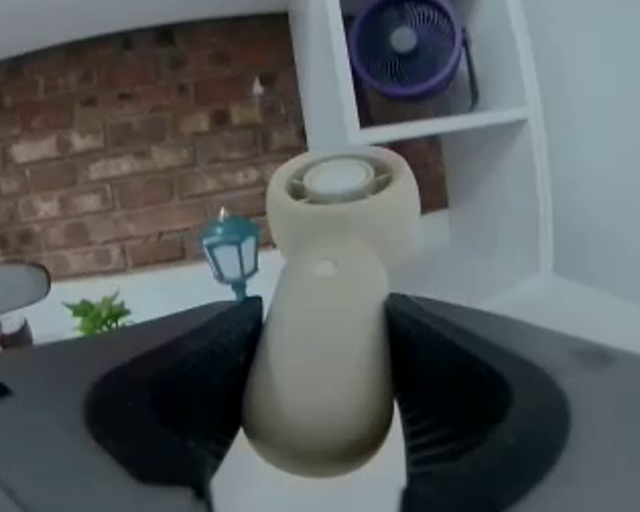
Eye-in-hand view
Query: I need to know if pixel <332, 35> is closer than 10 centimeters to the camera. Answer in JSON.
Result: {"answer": false}
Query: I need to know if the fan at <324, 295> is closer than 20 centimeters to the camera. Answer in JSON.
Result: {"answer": true}
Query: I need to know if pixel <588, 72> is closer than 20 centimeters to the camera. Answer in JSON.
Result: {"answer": false}
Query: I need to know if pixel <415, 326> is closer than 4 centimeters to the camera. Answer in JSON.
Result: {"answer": false}
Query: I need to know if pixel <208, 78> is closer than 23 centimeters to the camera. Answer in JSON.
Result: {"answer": false}
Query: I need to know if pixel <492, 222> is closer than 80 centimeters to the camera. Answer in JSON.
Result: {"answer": true}
